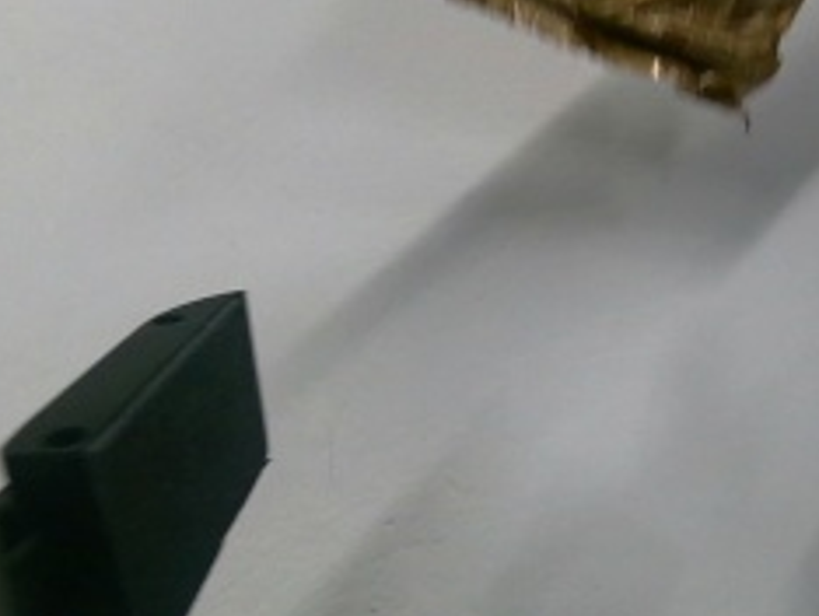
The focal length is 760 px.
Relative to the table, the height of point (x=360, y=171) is 0.0 cm.
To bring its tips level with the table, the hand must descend 3.1 cm.
